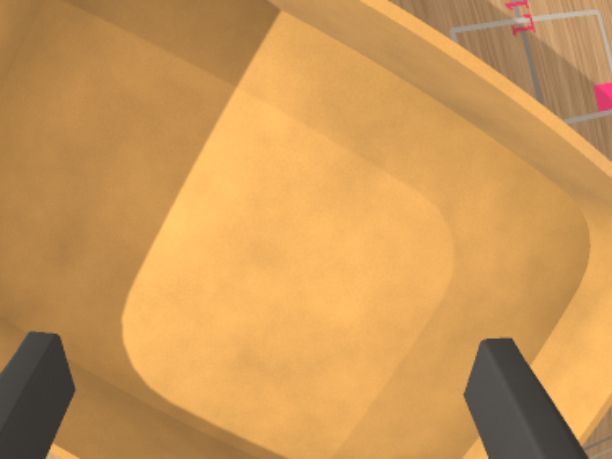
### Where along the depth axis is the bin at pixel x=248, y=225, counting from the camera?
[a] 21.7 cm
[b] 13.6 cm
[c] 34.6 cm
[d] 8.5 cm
[a] 21.7 cm

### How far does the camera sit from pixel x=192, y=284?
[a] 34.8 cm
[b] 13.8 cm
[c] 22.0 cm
[c] 22.0 cm

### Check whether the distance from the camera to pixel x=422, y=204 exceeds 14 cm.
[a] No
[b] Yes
[b] Yes

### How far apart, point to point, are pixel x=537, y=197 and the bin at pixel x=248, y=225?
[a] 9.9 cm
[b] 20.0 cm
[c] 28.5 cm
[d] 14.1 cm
[d] 14.1 cm

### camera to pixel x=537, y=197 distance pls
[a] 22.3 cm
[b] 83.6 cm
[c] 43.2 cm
[a] 22.3 cm

